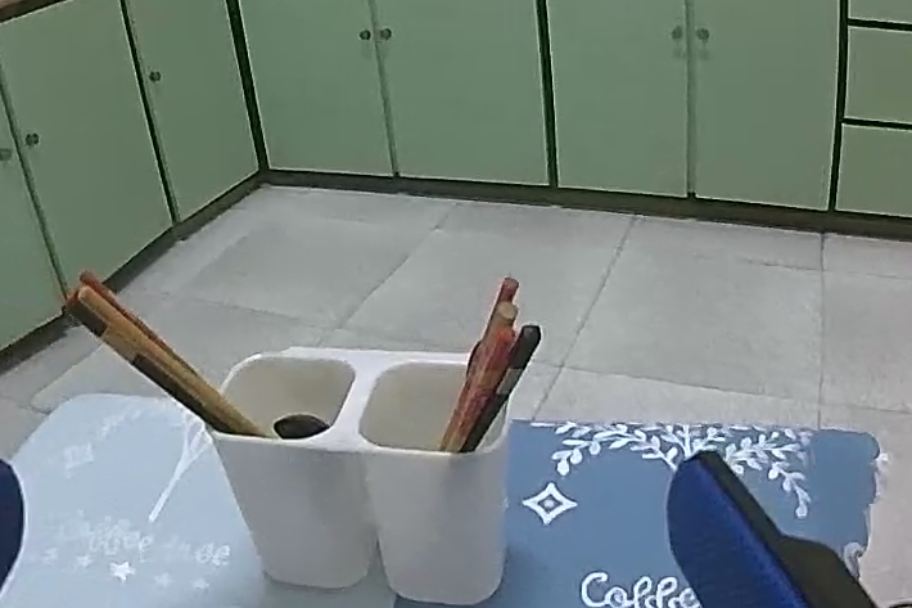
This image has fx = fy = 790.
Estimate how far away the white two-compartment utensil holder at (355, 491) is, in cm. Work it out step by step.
True size ≈ 14.2 cm
Opposite edges: (223, 467), (506, 482)
Size in the image = sqrt((506 - 223)^2 + (482 - 467)^2) = 283 px
Depth = focal length * true size / size in the image = 790 * 14.2 / 283 = 39.6 cm
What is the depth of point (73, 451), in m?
0.571
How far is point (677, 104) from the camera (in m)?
1.752
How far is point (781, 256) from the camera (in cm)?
162.6
